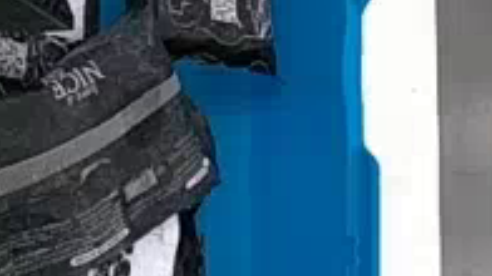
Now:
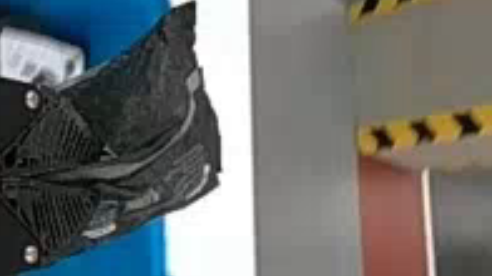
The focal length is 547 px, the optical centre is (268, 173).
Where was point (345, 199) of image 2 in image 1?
out of view
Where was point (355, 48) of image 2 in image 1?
out of view
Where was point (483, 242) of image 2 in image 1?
out of view
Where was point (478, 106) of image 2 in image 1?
out of view
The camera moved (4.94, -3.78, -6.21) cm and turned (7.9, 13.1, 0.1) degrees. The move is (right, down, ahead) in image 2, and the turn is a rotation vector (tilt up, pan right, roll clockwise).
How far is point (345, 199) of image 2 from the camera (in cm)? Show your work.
In image 1: out of view, so can't triangulate
Depth ≈ 239.4 cm
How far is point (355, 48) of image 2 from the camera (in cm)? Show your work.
In image 1: out of view, so can't triangulate
Depth ≈ 258.1 cm
